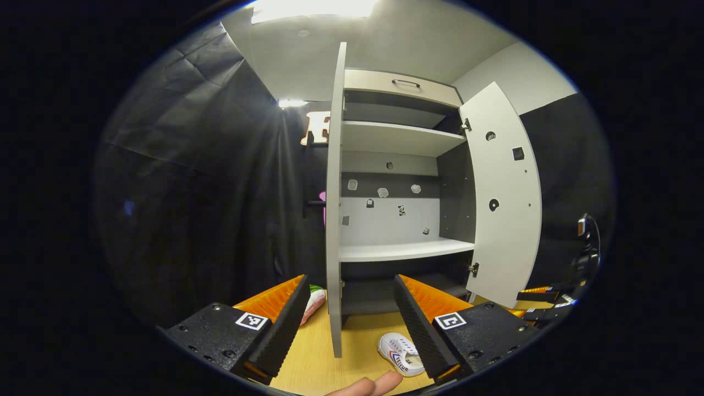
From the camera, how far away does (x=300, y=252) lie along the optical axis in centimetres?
102.2

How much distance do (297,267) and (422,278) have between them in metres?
0.758

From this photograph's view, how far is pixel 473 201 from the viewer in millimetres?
507

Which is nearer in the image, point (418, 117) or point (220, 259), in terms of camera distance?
point (220, 259)

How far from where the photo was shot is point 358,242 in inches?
28.97

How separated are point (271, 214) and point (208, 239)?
1.806 feet

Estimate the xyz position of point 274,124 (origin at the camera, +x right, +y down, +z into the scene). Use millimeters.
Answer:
(-525, -596, 1026)

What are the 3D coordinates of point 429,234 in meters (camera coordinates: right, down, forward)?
(0.373, 0.179, 0.766)

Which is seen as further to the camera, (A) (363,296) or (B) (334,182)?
(A) (363,296)

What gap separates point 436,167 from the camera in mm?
785

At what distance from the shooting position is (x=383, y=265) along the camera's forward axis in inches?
28.07

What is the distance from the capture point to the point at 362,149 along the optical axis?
73.9 cm

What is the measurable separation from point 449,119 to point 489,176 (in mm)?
369

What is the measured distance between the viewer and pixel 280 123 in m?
1.053

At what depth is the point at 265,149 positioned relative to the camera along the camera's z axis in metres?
0.957

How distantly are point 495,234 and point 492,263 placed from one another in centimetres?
10.2

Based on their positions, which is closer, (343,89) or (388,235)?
(343,89)

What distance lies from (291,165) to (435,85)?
0.950 m

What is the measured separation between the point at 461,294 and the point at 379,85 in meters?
0.874

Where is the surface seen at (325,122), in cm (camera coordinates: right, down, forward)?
(-17.1, -60.8, 108.4)

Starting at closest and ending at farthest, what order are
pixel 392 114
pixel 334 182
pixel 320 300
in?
pixel 334 182 < pixel 320 300 < pixel 392 114

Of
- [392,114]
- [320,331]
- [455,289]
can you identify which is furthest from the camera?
[392,114]

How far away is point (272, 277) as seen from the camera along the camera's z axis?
0.934 metres
